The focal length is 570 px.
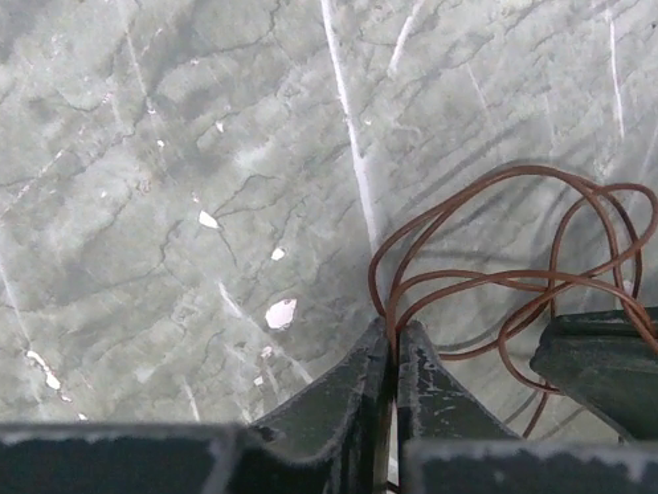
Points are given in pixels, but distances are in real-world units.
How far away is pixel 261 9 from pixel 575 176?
92mm

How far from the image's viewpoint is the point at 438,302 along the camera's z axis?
0.502ft

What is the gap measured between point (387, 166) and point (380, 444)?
7.1cm

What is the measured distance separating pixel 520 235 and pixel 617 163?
3.6cm

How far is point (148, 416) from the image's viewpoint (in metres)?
0.144

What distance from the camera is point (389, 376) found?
0.115 metres

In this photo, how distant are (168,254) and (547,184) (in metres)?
0.099

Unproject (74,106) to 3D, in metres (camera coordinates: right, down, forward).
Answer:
(-0.050, -0.028, 0.124)

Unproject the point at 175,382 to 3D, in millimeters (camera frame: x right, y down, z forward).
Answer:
(-36, 32, 143)

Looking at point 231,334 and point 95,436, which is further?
point 231,334

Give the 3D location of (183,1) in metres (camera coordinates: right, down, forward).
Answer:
(-0.029, -0.050, 0.123)

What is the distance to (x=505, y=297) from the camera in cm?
15.7

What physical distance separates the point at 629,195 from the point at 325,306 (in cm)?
9.5

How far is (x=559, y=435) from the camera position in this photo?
17.5 centimetres

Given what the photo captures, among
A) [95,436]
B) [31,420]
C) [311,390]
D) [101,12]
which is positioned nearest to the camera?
[95,436]

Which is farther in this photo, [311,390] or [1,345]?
[1,345]

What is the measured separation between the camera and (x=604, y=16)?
14.2cm

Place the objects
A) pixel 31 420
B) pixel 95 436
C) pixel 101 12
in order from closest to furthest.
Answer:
1. pixel 95 436
2. pixel 101 12
3. pixel 31 420

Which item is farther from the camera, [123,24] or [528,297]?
[528,297]

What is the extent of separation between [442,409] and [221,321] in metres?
0.071

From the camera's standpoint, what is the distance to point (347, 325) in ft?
0.489

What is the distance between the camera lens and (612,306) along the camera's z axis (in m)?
0.166

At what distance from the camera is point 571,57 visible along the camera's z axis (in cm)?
14.3
